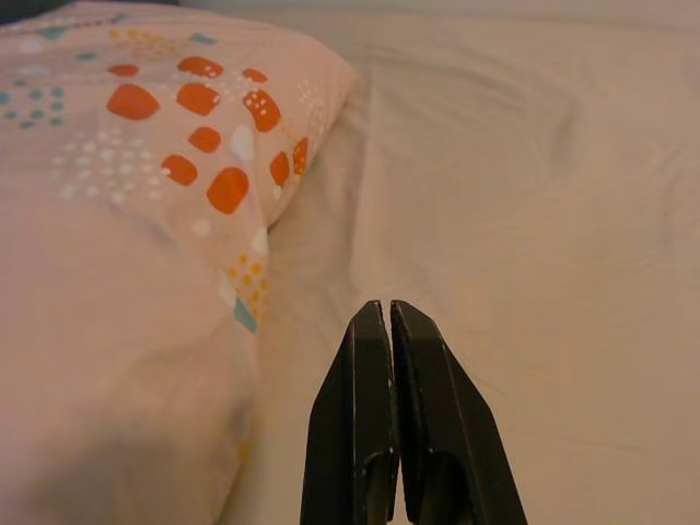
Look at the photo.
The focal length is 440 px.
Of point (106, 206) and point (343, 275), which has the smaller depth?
point (106, 206)
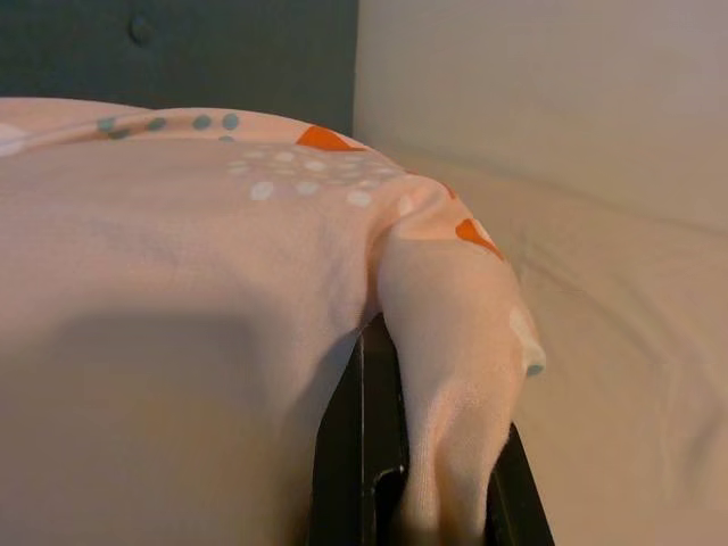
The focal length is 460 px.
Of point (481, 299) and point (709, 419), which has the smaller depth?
point (481, 299)
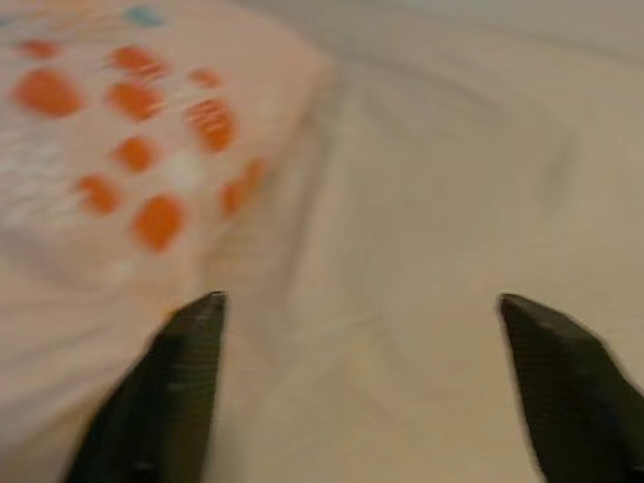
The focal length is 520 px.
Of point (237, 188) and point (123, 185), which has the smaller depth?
point (123, 185)
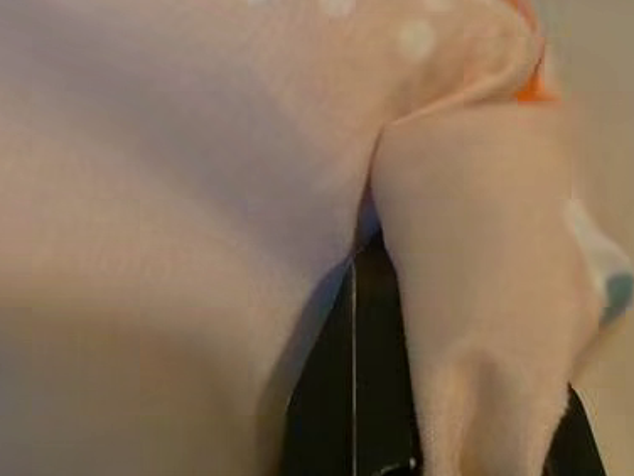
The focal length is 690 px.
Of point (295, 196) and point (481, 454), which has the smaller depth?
point (481, 454)
